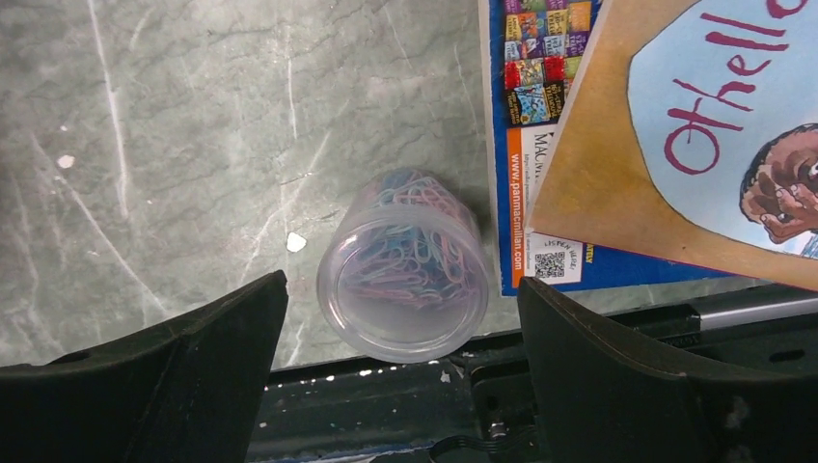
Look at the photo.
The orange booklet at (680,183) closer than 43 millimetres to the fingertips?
No

